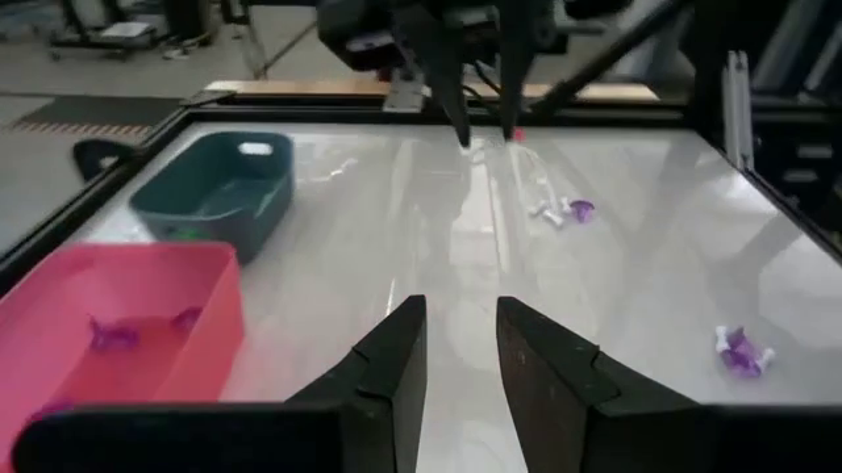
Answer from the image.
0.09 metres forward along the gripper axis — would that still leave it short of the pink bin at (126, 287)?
yes
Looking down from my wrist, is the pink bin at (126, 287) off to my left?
yes
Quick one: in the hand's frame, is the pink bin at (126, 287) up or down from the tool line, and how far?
down by 0.082 metres
